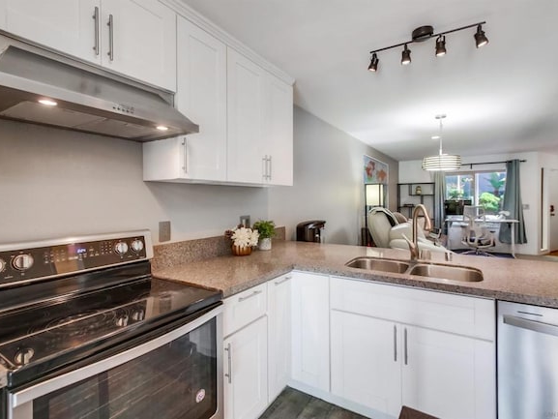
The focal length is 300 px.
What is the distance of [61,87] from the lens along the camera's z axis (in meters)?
1.03

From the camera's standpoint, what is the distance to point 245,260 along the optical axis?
2028 millimetres

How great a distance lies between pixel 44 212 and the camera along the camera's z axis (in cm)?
132

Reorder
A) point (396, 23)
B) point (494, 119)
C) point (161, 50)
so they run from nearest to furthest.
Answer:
point (161, 50) < point (396, 23) < point (494, 119)

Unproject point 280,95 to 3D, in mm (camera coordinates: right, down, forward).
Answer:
(16, -902, 2367)

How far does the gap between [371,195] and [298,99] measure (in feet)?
9.66

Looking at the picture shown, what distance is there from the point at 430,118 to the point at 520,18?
2.19 m

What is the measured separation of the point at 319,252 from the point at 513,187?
23.1 feet

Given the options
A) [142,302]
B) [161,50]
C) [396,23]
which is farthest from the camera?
[396,23]

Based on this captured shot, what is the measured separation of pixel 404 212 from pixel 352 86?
20.7ft

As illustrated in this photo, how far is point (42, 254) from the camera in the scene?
1238 mm

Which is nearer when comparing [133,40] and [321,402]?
[133,40]

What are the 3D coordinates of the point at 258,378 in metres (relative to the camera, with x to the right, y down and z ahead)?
(-0.11, 0.93, 1.65)

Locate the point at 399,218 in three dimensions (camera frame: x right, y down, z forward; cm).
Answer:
(203, 15, 500)

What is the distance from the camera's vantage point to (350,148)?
472cm

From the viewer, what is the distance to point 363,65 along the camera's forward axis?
2.30 metres

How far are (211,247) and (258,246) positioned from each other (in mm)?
461

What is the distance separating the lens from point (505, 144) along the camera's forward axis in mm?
5827

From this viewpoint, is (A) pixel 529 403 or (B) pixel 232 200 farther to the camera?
(B) pixel 232 200

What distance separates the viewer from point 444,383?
1.49m

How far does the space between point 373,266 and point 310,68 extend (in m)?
1.58

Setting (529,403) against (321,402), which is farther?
(321,402)

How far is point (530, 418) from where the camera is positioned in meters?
1.30
